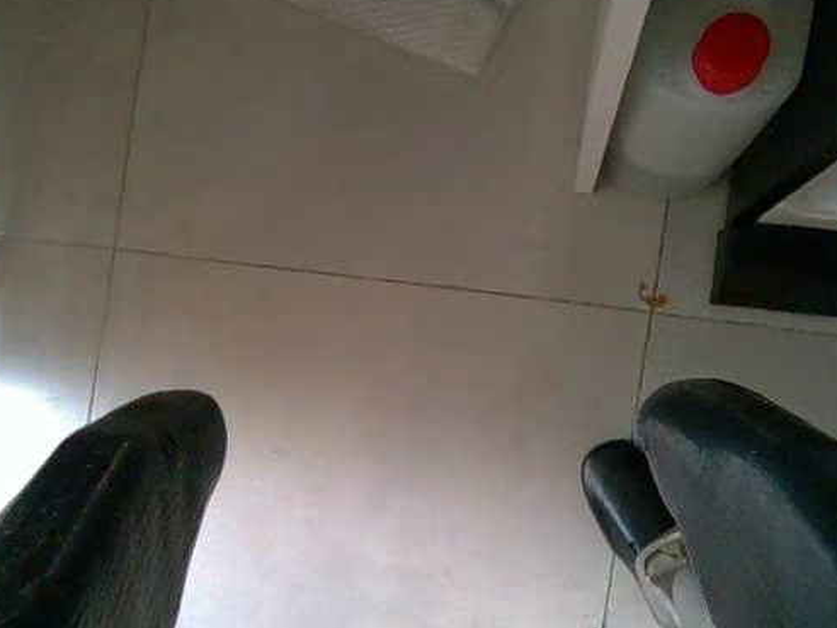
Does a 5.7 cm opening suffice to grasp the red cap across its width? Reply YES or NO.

YES.

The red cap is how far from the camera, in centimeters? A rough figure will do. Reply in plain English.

It's roughly 40 cm from the lens.

